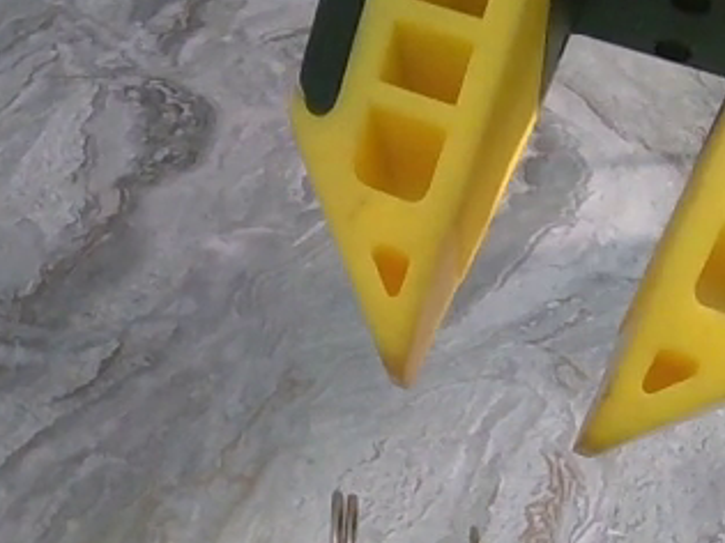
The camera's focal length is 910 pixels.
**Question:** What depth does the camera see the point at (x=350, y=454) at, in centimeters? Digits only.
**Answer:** 34.3

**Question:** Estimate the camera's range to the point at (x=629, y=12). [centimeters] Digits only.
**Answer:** 15.8

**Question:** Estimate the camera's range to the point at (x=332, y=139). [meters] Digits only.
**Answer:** 0.118

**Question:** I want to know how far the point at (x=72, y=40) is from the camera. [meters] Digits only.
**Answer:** 0.608

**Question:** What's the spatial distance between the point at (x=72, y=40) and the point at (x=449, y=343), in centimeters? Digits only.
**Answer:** 37.0

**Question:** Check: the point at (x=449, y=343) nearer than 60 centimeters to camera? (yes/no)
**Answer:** yes

